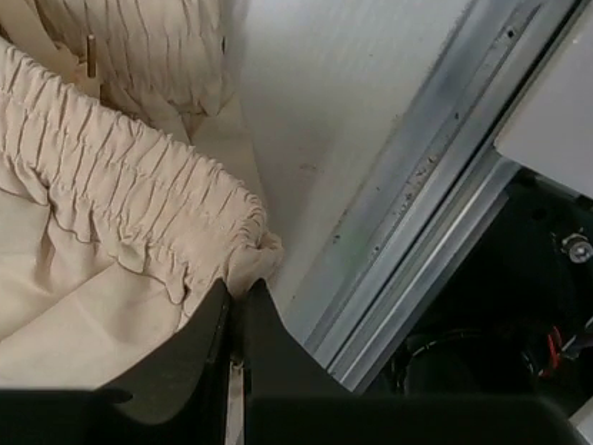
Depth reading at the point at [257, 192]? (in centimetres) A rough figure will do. 23 cm.
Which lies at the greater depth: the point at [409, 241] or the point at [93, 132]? The point at [409, 241].
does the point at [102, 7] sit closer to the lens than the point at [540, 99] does Yes.
